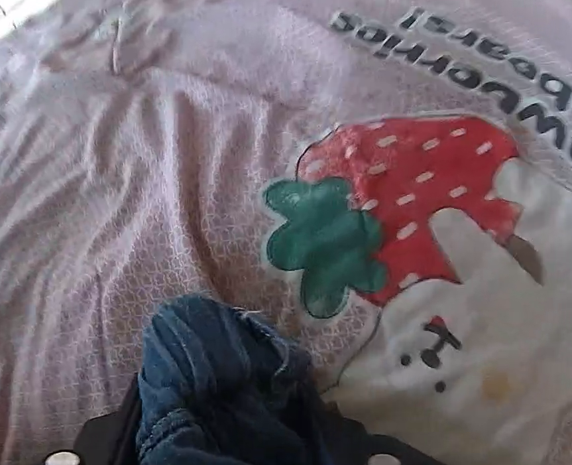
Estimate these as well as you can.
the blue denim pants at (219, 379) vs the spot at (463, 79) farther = The spot at (463, 79).
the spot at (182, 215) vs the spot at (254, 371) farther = The spot at (182, 215).
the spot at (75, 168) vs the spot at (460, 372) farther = The spot at (75, 168).
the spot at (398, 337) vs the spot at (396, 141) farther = The spot at (396, 141).
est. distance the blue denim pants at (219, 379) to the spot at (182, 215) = 76 millimetres.
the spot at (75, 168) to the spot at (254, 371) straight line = 152 millimetres.
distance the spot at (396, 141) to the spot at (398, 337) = 86 millimetres.
